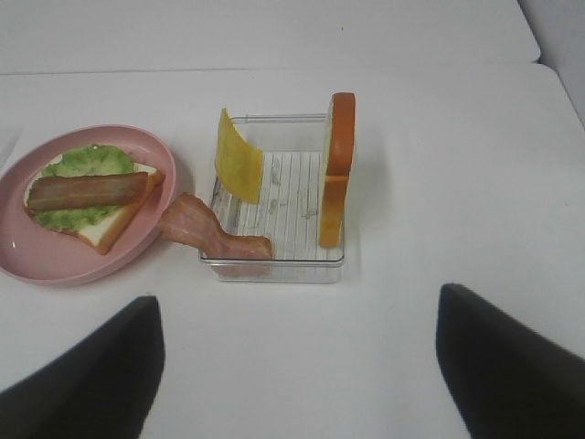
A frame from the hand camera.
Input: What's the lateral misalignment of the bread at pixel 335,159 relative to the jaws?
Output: It's 4.0 cm to the right.
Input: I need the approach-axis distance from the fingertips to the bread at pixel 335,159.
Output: 25.5 cm forward.
